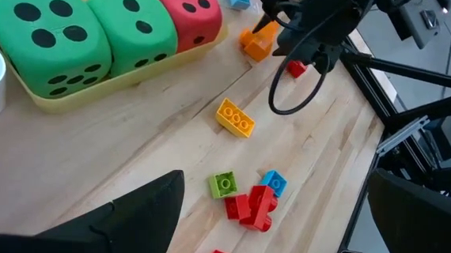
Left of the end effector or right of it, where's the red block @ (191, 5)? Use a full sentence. With the gripper as reference, the red block @ (191, 5) sits to the left.
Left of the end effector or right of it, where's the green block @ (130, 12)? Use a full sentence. With the gripper as reference, the green block @ (130, 12) sits to the left.
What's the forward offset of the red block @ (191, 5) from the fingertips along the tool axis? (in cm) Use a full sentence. Along the gripper's pointing direction, the red block @ (191, 5) lies ahead of the fingertips by 25.7 centimeters.
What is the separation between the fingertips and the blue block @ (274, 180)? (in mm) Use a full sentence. The Euclidean distance from the gripper fingertips to the blue block @ (274, 180) is 306 millimeters.
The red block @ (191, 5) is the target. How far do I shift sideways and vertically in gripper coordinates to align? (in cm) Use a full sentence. Aligning the claw with the red block @ (191, 5) in gripper coordinates takes 8.5 centimeters to the left and 9.8 centimeters up.
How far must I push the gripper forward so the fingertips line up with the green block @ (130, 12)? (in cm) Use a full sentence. The along-axis distance from the fingertips to the green block @ (130, 12) works out to 20.4 centimeters.
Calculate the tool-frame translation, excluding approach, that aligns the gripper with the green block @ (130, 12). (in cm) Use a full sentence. The alignment correction needed for the green block @ (130, 12) in gripper coordinates is 14.0 centimeters to the left and 8.6 centimeters up.
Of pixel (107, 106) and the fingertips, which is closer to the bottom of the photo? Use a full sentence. The fingertips are closer to the bottom edge than pixel (107, 106).
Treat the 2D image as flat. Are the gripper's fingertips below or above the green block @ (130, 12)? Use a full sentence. The gripper's fingertips appear below the green block @ (130, 12) in the 2D image.
